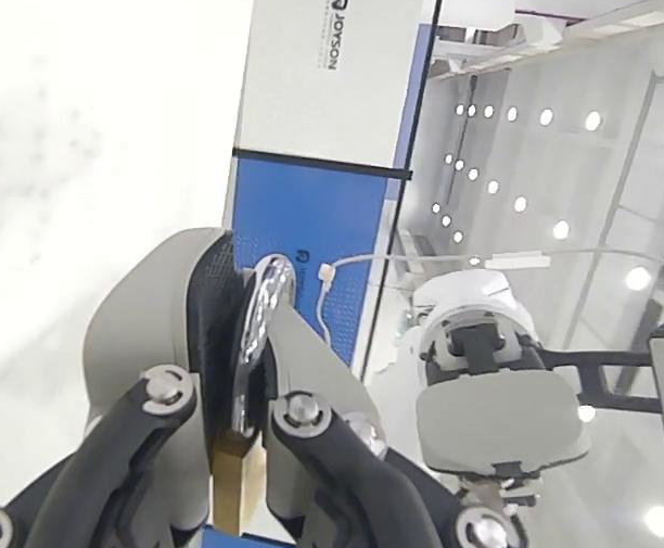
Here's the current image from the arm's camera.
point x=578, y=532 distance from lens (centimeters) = 566.2
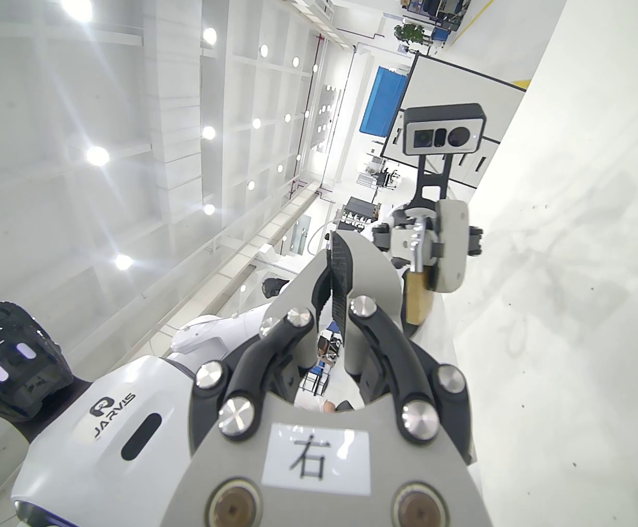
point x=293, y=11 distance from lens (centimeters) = 438.3
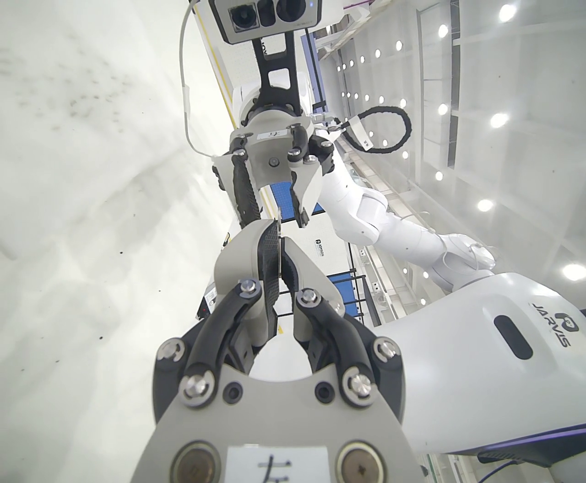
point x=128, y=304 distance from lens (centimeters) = 19.2
